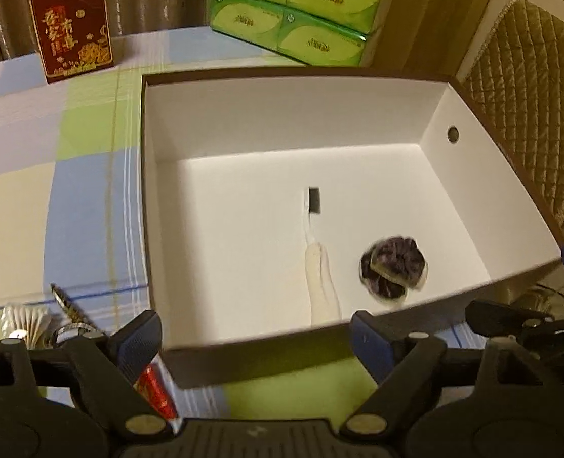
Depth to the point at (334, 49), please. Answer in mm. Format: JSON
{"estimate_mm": 497}
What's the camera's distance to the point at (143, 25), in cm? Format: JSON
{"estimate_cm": 126.0}
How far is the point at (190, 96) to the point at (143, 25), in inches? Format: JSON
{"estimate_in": 48.9}
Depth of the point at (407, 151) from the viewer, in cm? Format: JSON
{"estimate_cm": 46.0}
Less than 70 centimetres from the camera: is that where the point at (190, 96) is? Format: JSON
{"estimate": true}
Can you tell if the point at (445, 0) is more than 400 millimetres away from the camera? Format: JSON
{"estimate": true}
